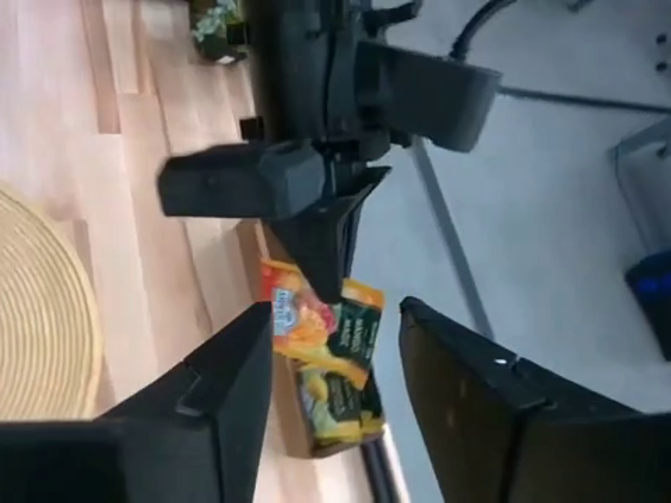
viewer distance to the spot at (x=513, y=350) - 1.82 metres
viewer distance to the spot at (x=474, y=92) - 0.19 metres
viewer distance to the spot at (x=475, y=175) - 2.09 metres
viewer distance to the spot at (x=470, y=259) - 1.88 metres
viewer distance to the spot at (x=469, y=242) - 1.91 metres
